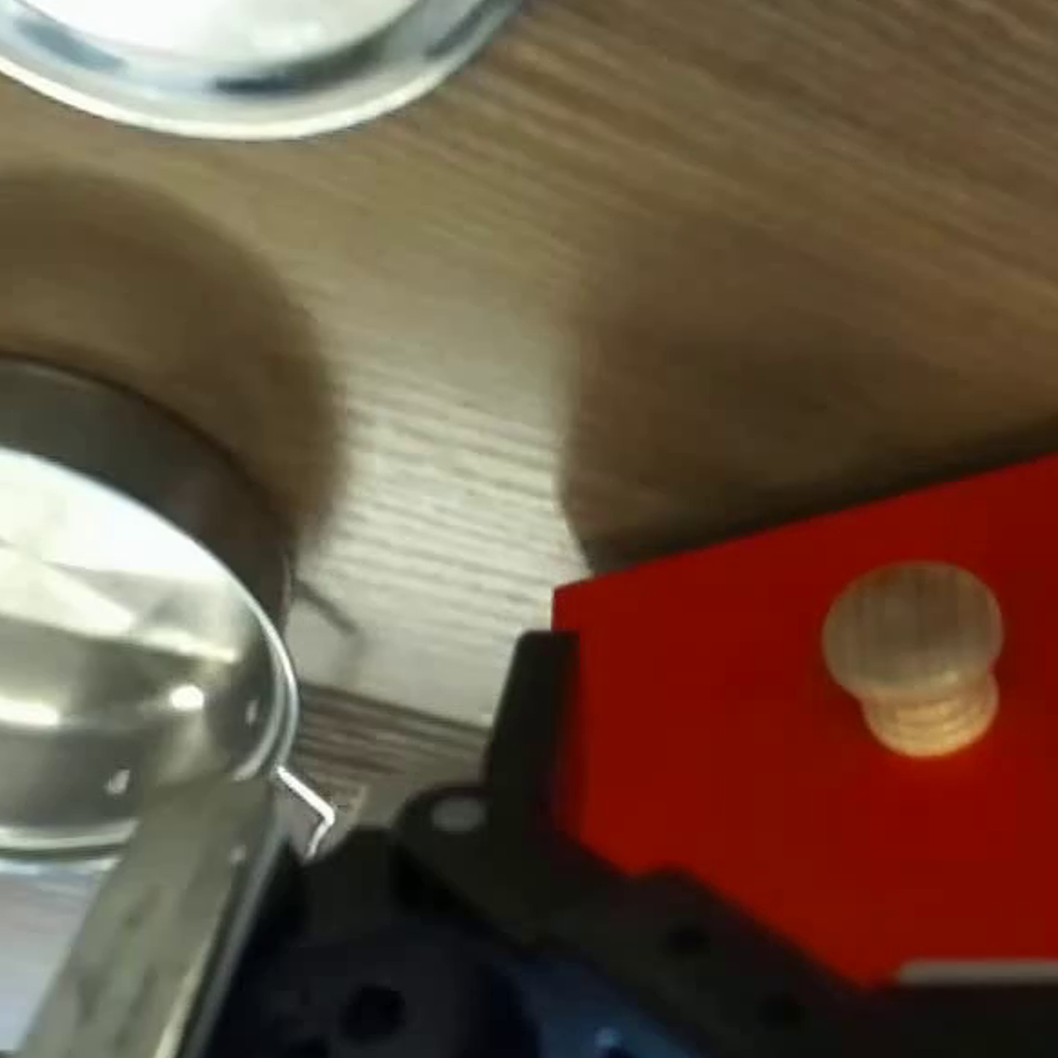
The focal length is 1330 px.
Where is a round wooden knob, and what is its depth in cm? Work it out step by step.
Location: (911, 646)
Endpoints: (913, 560), (913, 757)
Span in pixels = 757 − 560 = 197 px
Physical span ≈ 2.8 cm
Distance = focal length × physical span ÷ span in pixels = 1330 × 2.8 ÷ 197 = 18.9 cm
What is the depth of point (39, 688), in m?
0.243
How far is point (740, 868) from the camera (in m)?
0.172
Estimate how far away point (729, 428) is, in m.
0.222
